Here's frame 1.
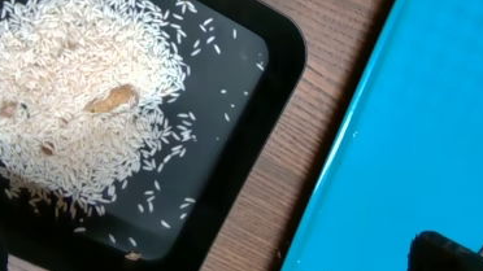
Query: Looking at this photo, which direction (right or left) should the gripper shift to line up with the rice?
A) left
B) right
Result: A) left
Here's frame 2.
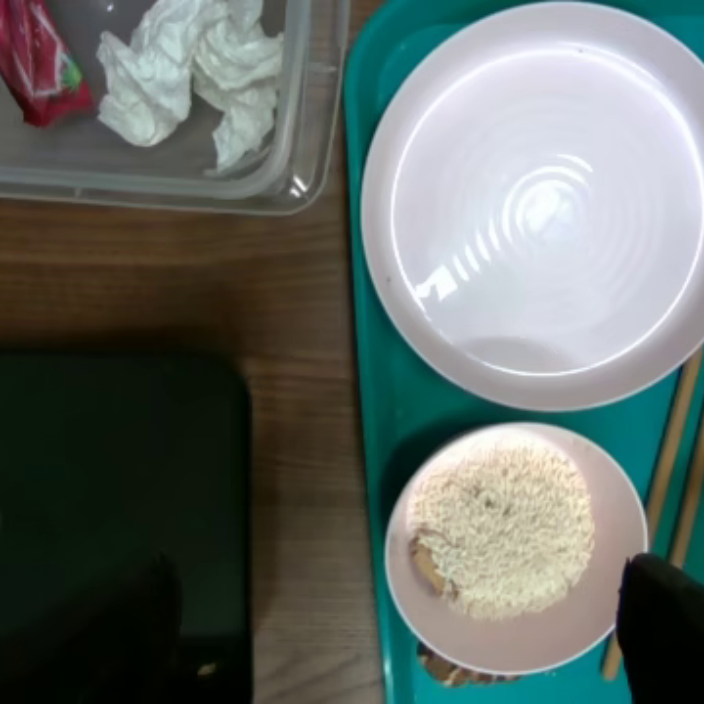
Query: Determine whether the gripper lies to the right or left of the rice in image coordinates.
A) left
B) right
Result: A) left
